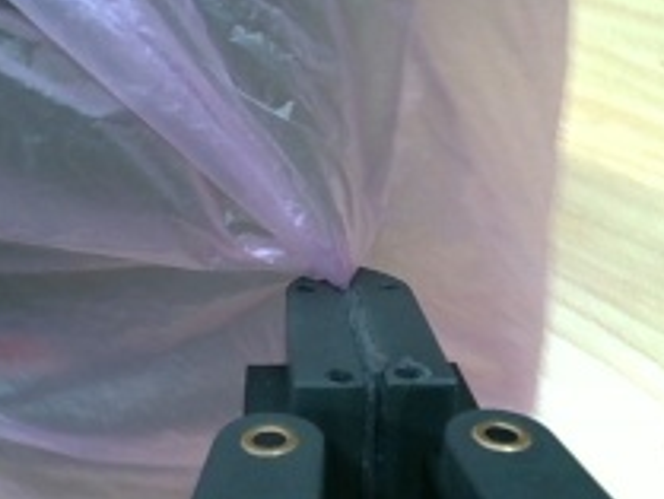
Prompt: For this image, is the camera closer to the bag at x=93, y=131 or not, when compared with the spot at x=341, y=417? Reply YES or NO.
Response: NO

Prompt: For this image, is the camera closer to the spot at x=611, y=220 or not, when compared with the spot at x=335, y=367? Reply YES or NO.
Response: NO

Prompt: For this image, is the camera closer to the spot at x=614, y=268 or not, when compared with the spot at x=338, y=443? Reply YES or NO.
Response: NO

Prompt: For this image, is the camera closer to the spot at x=633, y=481 or not, when compared with the spot at x=246, y=456? Reply YES or NO.
Response: NO

Prompt: The bag at x=93, y=131 and the spot at x=246, y=456: distance? Report lengths in centimetres. Answer in a sentence.
Response: The straight-line distance between the bag at x=93, y=131 and the spot at x=246, y=456 is 5.8 centimetres.

